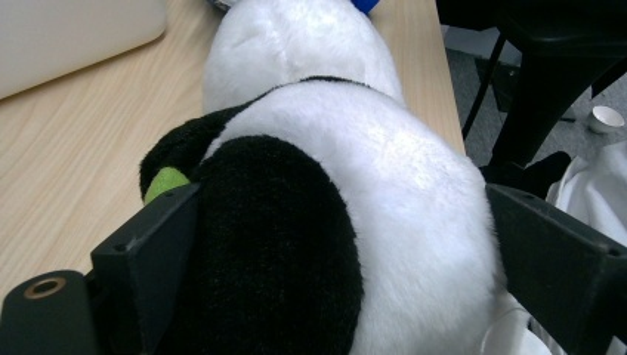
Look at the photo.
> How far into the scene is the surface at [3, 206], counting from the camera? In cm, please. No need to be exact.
The camera is 22 centimeters from the surface at [3, 206].
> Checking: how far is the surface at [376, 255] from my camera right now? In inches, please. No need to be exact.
Somewhere near 3 inches.
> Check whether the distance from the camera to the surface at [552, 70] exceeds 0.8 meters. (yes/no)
No.
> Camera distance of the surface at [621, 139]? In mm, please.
Maybe 1211 millimeters.
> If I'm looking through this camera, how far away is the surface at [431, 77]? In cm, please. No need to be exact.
The depth is 33 centimeters.
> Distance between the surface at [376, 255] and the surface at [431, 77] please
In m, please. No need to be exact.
The distance is about 0.30 meters.
